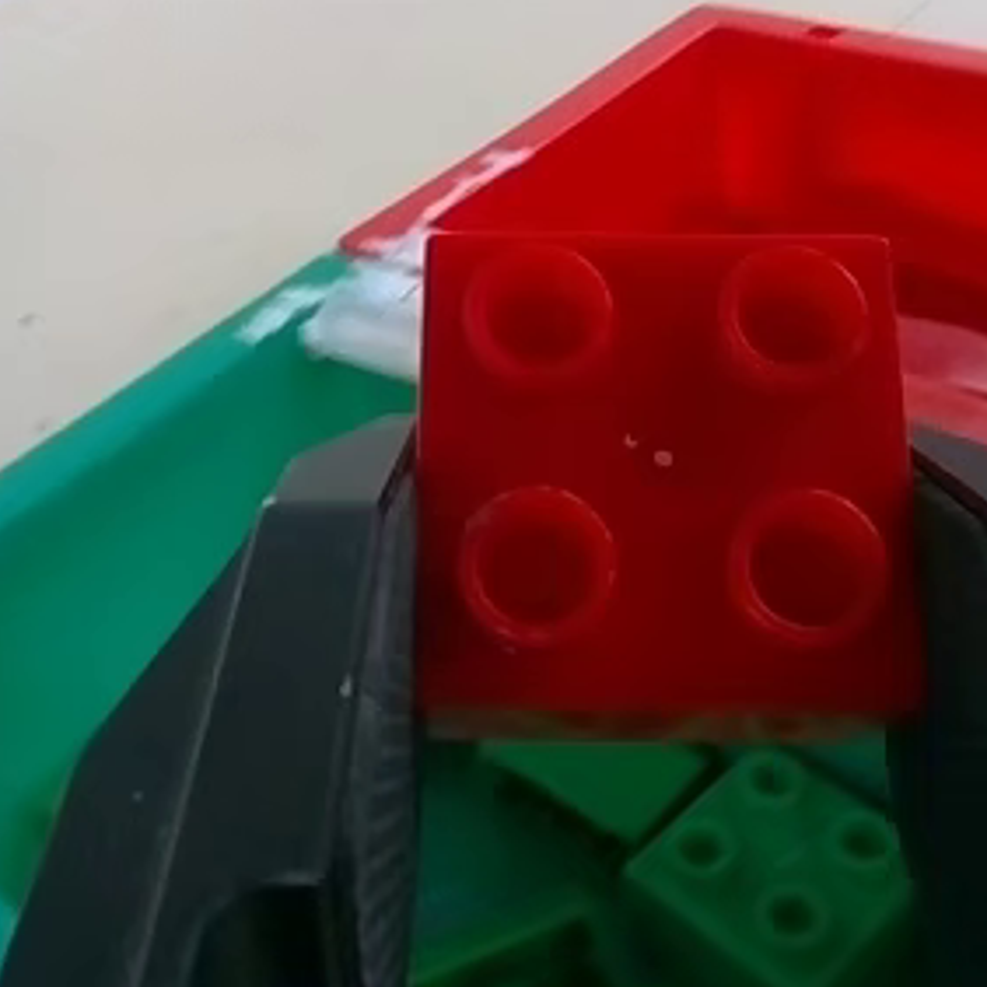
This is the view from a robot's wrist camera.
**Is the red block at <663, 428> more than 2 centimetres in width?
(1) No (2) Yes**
2

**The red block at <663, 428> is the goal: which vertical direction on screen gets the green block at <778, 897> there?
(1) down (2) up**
2

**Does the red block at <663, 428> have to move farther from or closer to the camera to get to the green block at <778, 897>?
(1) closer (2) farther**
2

